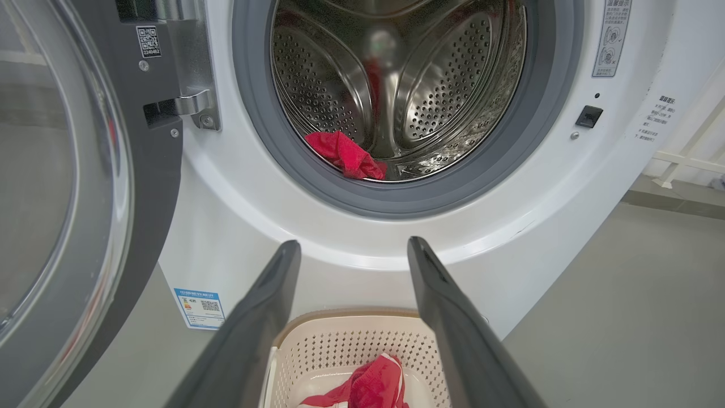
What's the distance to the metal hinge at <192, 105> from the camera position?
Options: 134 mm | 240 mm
240 mm

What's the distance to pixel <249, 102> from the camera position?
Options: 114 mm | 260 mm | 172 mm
260 mm

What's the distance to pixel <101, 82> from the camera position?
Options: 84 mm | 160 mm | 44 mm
160 mm

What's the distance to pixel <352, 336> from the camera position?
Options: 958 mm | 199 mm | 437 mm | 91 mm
437 mm

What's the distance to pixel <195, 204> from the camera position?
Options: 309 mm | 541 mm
309 mm

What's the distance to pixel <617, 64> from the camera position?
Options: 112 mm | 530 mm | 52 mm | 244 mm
244 mm

